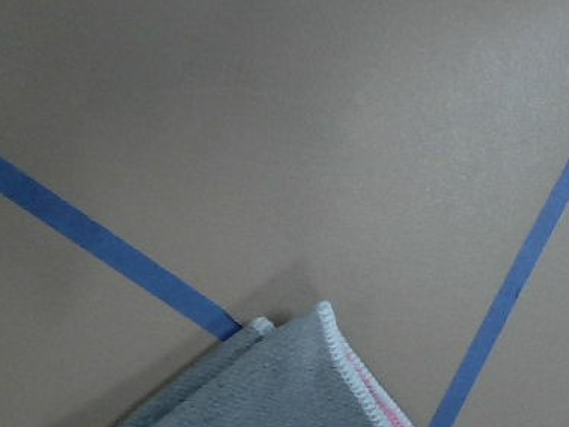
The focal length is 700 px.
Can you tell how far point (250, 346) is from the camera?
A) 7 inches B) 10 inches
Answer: B
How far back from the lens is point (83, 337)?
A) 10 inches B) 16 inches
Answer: A
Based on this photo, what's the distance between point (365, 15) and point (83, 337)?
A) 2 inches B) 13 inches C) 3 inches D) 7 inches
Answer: D
